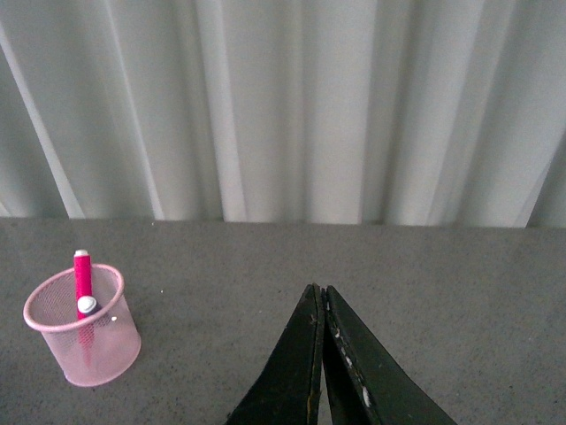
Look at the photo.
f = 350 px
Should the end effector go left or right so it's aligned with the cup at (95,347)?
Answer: left
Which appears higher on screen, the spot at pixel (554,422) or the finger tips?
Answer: the finger tips
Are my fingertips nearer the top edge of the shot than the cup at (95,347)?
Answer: yes
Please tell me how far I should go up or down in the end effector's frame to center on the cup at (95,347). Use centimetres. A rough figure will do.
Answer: down by 21
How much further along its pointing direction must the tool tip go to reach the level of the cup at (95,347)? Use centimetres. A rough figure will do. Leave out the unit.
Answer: 16
